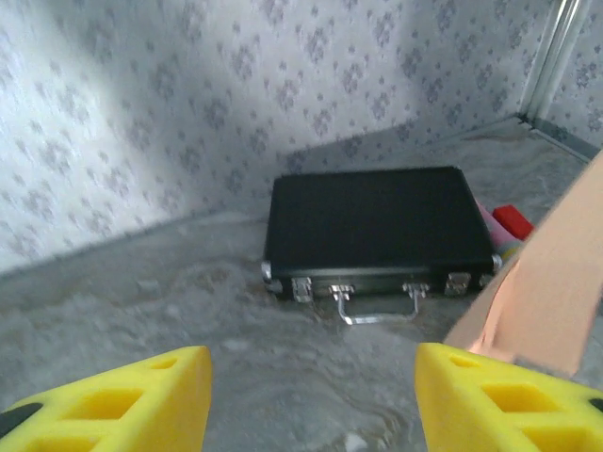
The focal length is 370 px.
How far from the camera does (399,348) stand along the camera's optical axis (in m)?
0.44

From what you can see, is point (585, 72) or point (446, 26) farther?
point (585, 72)

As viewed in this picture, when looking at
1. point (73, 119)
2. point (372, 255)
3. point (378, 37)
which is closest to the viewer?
point (372, 255)

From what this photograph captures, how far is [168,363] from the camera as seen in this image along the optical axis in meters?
0.08

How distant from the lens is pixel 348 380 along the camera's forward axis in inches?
16.53

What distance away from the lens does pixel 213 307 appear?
50.9 cm

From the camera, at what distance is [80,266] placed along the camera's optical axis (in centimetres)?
59.2

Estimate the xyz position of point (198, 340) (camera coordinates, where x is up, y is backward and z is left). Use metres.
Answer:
(-0.147, -0.476, 0.139)

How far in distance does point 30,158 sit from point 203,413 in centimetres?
56.7

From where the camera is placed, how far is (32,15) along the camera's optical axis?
1.364 feet

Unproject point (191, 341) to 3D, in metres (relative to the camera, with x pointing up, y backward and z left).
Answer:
(-0.148, -0.475, 0.148)

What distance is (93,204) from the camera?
584 millimetres

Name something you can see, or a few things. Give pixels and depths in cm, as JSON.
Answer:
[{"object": "case", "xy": [372, 221], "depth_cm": 50.3}]

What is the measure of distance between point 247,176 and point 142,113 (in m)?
0.20

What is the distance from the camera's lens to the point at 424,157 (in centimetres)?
70.5

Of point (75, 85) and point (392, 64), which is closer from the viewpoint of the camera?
point (75, 85)

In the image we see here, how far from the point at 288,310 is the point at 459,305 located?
221 millimetres

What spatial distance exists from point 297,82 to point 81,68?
298 millimetres
